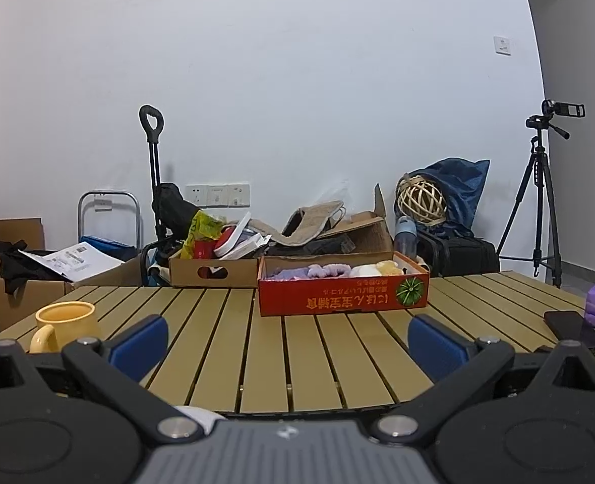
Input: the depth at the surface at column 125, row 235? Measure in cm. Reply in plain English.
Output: The surface at column 125, row 235 lies at roughly 145.9cm from the camera.
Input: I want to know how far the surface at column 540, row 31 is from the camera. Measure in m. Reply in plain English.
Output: From the viewpoint of this photo, the surface at column 540, row 31 is 2.281m away.
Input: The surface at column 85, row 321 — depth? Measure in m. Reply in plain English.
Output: The camera sees the surface at column 85, row 321 at a depth of 0.460m.
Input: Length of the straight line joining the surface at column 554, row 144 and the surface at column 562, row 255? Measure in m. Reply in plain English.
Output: The surface at column 554, row 144 and the surface at column 562, row 255 are 0.846m apart.
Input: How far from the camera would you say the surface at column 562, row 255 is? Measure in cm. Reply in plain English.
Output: The surface at column 562, row 255 has a depth from the camera of 238.7cm.
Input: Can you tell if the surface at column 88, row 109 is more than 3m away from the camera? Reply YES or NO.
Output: NO
